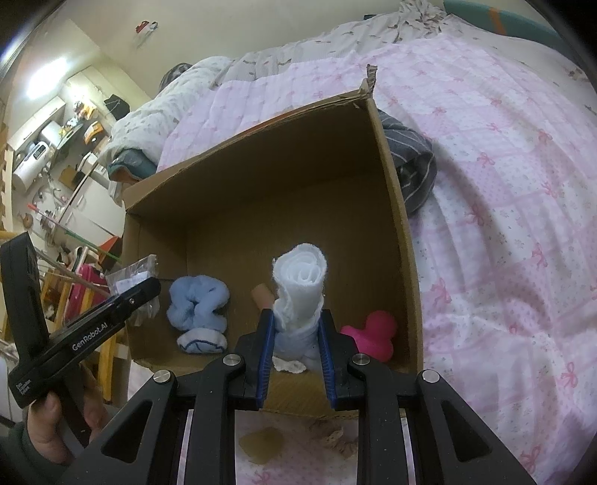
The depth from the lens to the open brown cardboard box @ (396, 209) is 10.9cm.
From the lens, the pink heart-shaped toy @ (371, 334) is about 16.6cm away.
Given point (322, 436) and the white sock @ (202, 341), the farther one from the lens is the white sock @ (202, 341).
